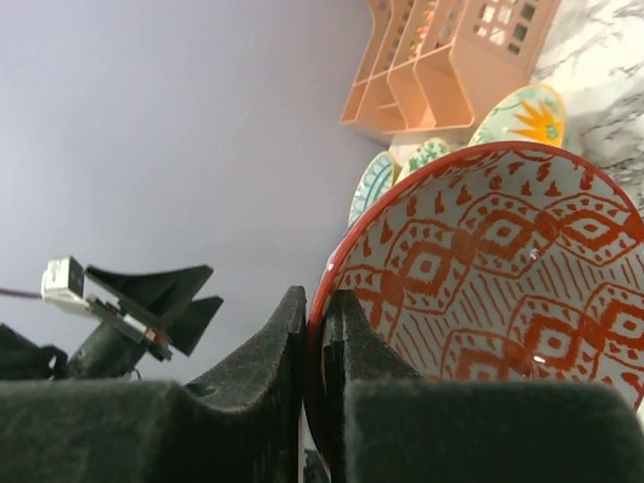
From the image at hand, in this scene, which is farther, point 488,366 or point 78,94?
point 78,94

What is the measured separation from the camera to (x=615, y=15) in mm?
371

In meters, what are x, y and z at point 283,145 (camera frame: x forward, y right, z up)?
(0.759, -0.061, 0.152)

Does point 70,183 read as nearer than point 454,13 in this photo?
No

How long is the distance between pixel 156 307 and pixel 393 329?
380 mm

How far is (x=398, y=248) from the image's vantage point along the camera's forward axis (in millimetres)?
161

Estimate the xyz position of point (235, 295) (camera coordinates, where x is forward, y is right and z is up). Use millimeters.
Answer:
(787, -140, -87)

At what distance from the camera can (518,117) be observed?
387 mm

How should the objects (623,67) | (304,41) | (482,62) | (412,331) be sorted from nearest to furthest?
1. (412,331)
2. (623,67)
3. (482,62)
4. (304,41)

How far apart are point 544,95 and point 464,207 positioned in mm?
236

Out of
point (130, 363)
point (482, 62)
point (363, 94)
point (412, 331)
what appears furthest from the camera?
point (363, 94)

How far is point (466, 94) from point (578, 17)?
0.382 feet

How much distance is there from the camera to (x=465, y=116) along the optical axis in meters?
0.525

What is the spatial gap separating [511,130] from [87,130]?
0.581 meters

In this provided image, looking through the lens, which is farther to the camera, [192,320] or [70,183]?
[70,183]

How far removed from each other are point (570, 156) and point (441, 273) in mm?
58

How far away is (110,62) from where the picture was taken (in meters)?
0.682

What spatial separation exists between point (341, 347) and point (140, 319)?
0.429 m

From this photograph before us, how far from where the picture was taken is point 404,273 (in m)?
0.166

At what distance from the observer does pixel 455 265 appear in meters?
0.174

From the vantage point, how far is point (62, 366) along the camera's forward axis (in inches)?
19.03

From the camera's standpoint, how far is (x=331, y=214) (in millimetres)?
798

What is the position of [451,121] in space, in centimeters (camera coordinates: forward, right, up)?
(52.5, 14.4, 13.4)
